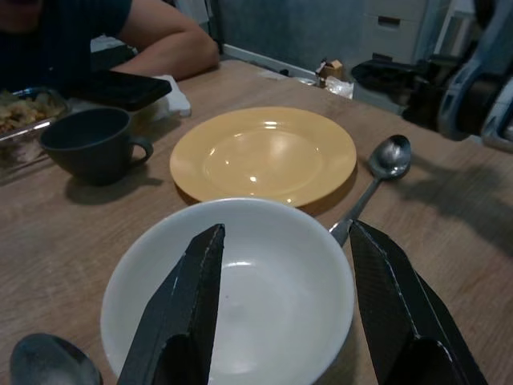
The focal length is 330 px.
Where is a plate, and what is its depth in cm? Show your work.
Position in the image: (285, 156)
Opposite edges: (173, 150), (355, 160)
Size in pixels = sqrt((355 - 173)^2 + (160 - 150)^2) = 182 px
Actual size: about 21.5 cm
Distance = focal length * actual size / size in pixels = 330 * 21.5 / 182 = 39.0 cm
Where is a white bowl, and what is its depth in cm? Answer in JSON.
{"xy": [287, 292], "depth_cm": 22.8}
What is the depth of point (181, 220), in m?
0.244
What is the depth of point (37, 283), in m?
0.279
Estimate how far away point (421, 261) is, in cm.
26.2
